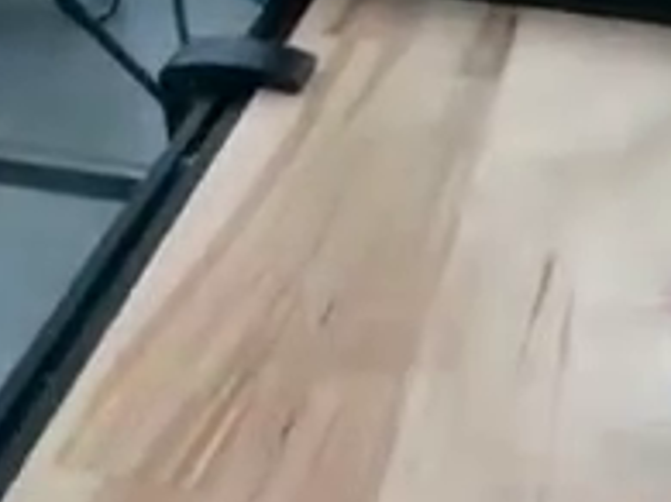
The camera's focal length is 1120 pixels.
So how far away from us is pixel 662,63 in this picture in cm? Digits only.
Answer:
50
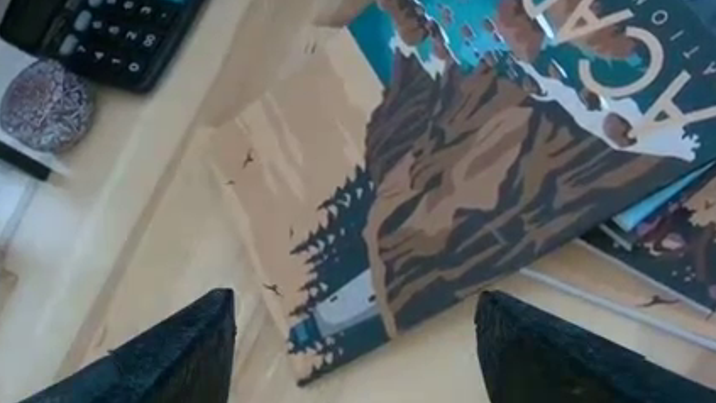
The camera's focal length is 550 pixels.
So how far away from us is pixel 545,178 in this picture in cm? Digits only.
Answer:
23
